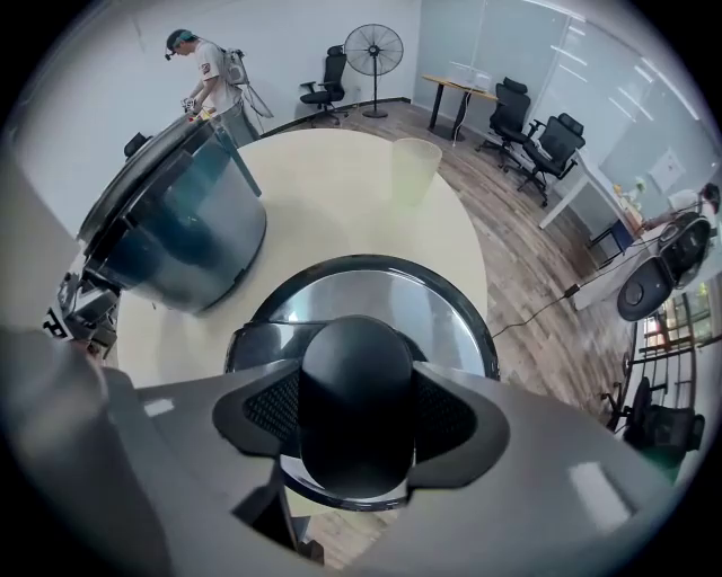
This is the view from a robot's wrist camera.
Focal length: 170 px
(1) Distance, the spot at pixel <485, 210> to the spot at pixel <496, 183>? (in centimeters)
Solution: 63.0 centimeters
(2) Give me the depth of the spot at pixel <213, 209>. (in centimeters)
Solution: 15.5 centimeters
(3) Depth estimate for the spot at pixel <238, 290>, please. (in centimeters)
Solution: 24.2 centimeters
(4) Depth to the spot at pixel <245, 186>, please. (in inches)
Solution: 8.3 inches
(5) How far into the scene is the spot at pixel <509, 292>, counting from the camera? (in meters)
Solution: 0.996 meters
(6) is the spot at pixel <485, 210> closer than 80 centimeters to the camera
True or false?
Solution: false
